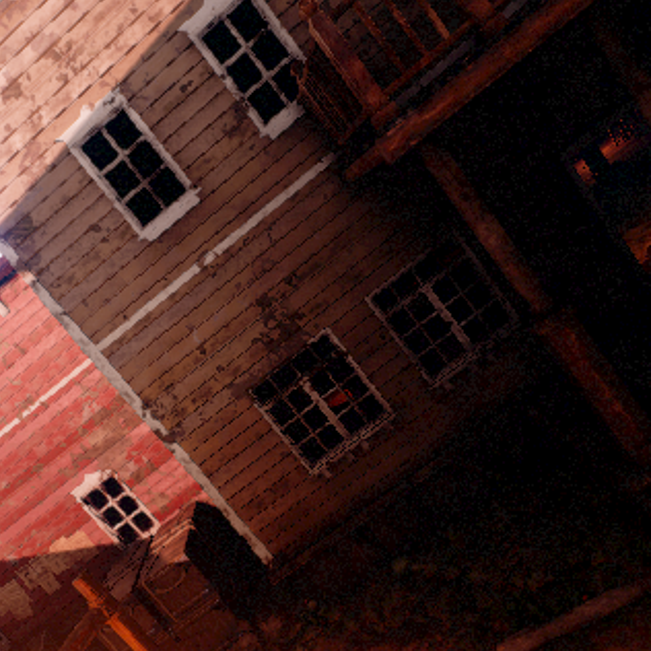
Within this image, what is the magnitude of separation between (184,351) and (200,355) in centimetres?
23

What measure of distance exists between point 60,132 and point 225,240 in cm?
245

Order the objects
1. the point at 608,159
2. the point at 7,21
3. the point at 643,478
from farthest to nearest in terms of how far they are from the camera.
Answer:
the point at 608,159, the point at 7,21, the point at 643,478

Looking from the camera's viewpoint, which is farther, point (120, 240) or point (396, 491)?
point (396, 491)

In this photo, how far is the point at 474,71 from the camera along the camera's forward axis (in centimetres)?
530

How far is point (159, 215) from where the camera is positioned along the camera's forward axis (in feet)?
27.5

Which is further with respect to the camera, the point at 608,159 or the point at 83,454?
the point at 608,159

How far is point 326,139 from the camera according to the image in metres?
8.45

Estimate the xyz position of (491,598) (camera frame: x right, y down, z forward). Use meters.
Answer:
(1.84, 3.13, 7.60)

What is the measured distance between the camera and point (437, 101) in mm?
5303

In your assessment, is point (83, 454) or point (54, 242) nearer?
point (54, 242)

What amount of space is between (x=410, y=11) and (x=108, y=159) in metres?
11.4

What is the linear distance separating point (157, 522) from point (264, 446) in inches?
169

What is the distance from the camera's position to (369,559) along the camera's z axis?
941cm

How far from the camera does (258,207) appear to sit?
27.8ft

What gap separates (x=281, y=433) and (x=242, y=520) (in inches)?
54.9

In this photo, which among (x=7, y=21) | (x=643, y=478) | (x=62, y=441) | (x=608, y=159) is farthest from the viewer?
(x=608, y=159)

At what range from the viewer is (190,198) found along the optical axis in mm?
8331

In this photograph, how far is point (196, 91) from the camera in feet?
27.0

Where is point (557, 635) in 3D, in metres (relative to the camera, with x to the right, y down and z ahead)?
(1.85, 2.55, 5.49)

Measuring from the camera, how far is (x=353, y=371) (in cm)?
906

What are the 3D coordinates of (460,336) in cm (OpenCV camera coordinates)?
(171, 19, 900)

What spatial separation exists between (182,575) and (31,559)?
12.8 ft
